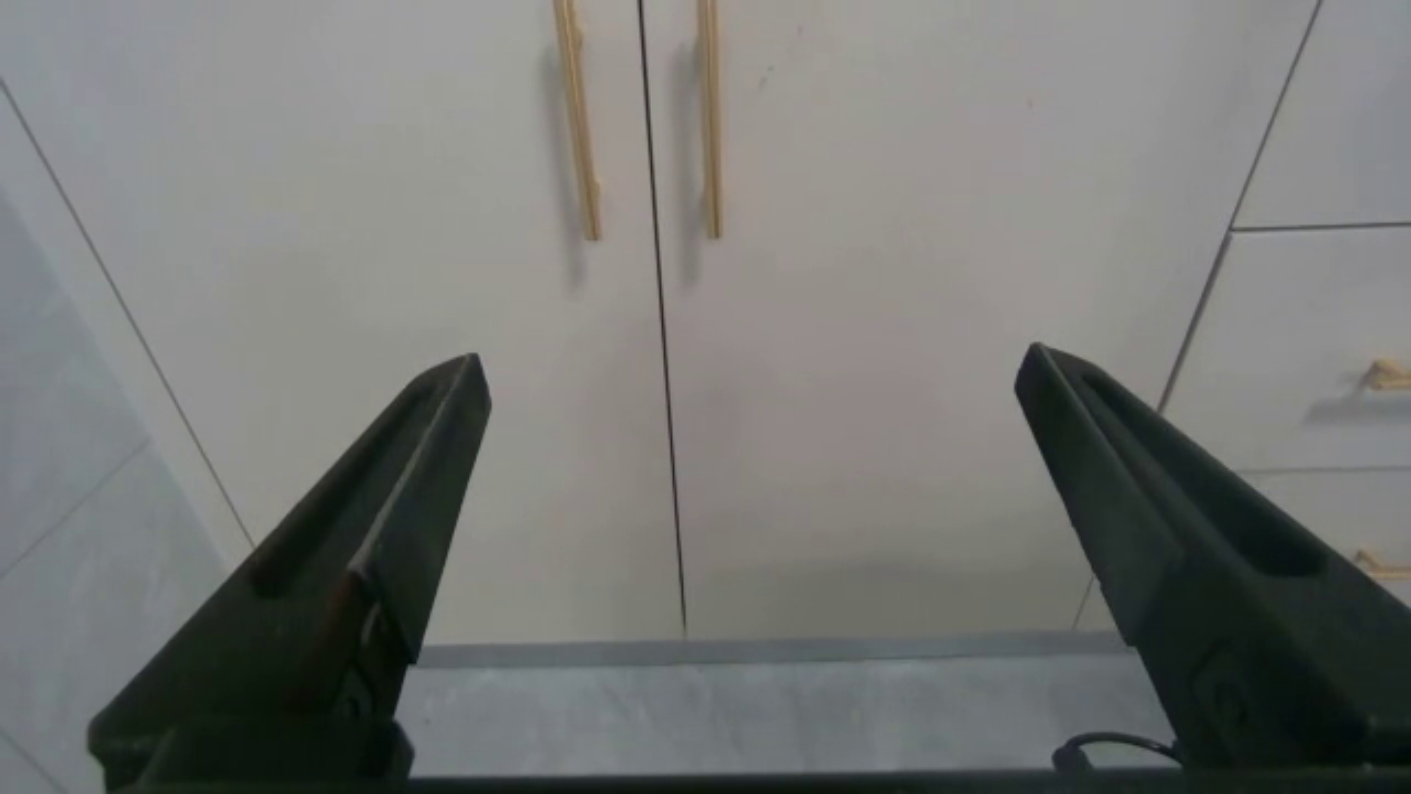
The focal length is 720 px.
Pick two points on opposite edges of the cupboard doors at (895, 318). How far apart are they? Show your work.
Real span ≈ 37.4 cm
Opposite edges: (666, 318), (1189, 318)
Span in the image = 1189 − 666 = 523 px
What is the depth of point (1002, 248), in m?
0.48
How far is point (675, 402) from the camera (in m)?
0.55
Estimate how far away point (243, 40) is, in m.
0.40
